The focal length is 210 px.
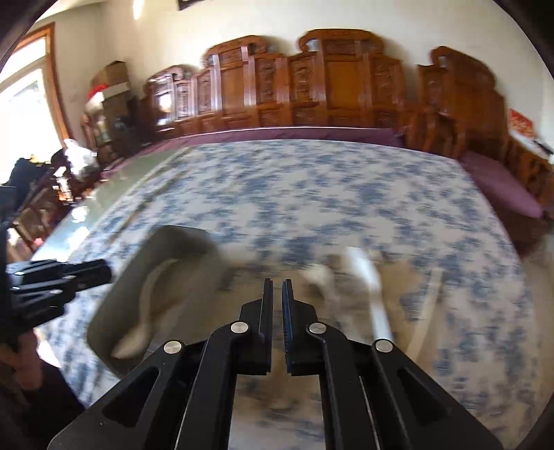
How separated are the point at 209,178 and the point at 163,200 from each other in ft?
0.419

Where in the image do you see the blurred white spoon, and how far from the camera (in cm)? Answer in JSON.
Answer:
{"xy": [371, 287], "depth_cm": 23.2}

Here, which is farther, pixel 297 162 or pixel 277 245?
pixel 297 162

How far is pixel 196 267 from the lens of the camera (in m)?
0.291

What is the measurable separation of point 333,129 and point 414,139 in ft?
1.573

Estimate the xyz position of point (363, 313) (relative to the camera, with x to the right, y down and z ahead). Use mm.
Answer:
(97, 88, 211)

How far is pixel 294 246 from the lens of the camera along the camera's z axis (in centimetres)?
30.0

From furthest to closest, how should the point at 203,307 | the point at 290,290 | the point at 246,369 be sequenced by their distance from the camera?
1. the point at 203,307
2. the point at 290,290
3. the point at 246,369

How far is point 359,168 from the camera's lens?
45.2 centimetres

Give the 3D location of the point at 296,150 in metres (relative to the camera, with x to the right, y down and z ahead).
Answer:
(0.059, -0.231, 0.562)

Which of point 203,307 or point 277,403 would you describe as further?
point 203,307

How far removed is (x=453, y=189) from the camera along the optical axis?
35.9 cm

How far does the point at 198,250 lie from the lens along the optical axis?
0.298 meters

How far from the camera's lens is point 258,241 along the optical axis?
31.7 cm

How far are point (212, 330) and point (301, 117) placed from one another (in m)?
1.254

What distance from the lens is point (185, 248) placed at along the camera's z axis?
0.303 meters

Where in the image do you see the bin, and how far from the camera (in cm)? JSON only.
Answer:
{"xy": [114, 311], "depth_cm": 20.8}

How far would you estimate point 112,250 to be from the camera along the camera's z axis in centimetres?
34.8

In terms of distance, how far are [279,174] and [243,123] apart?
104.4 cm
